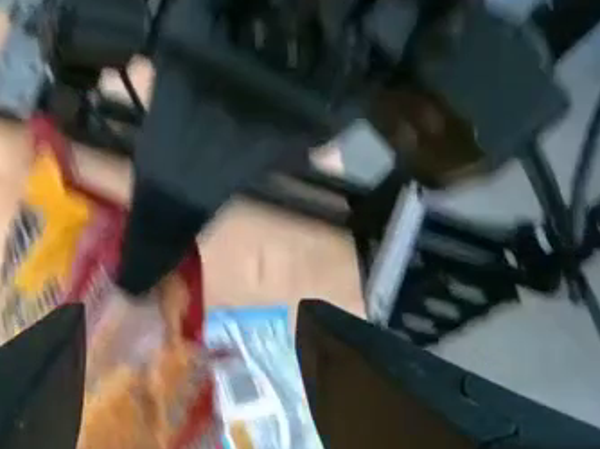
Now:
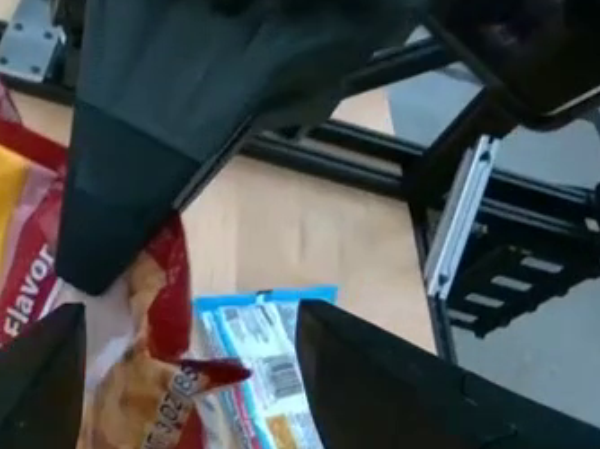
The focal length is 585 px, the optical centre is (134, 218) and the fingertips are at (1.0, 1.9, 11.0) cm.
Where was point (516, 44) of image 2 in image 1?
[415, 139]
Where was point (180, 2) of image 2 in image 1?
[204, 104]
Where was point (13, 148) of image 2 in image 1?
[85, 194]
